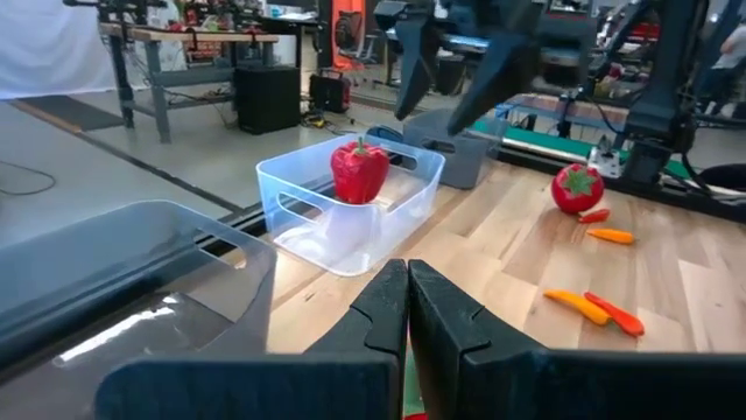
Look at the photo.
- need to line the fingers up with the red pepper @ <358, 158>, which way, left or right?
= left
- What's the distance from my viewpoint to the red pepper @ <358, 158>? Use centimetres. Just the number.
= 46.2
